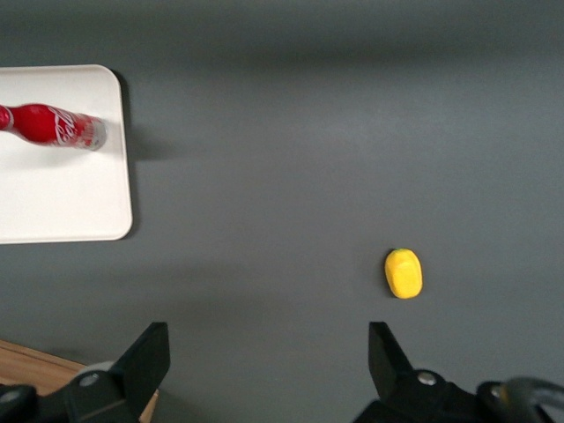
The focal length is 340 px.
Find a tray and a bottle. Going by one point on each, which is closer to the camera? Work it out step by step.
Tray: pixel (63, 194), depth: about 53.4 cm
Bottle: pixel (40, 123), depth: about 39.6 cm
Compare the depths: 39.6 < 53.4
Closer: bottle
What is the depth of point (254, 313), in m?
0.559
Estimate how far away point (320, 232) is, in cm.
54.2
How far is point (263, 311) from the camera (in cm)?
55.9
